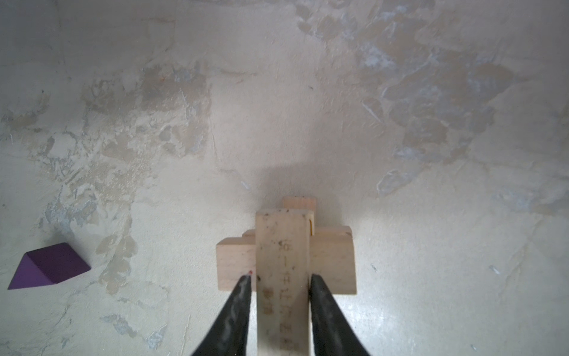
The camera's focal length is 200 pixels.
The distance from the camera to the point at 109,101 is 19.6 cm.
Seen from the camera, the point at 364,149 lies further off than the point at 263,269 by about 6.4 cm.
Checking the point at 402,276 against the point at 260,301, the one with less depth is the point at 260,301.
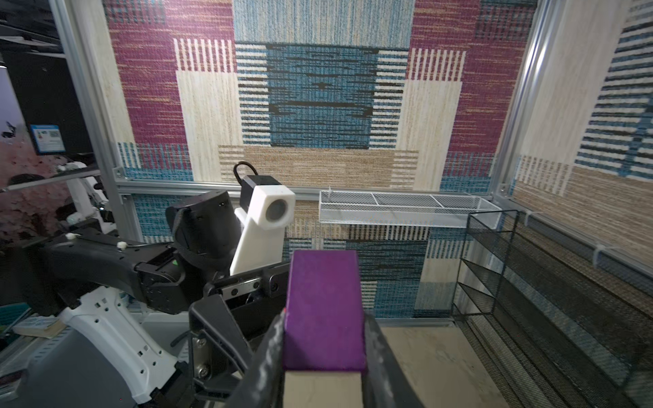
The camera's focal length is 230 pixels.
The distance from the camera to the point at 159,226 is 66.0 cm.
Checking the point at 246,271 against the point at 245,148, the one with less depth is the point at 246,271.
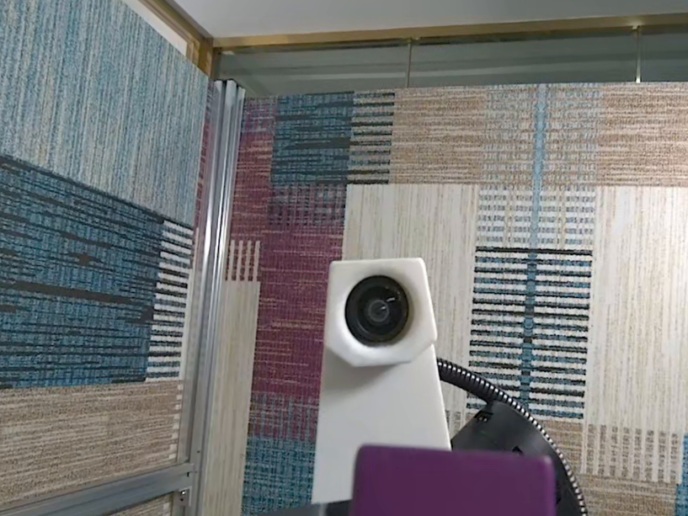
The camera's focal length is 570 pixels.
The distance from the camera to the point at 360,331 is 18.7 cm.
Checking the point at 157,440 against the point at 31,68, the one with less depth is the point at 31,68.
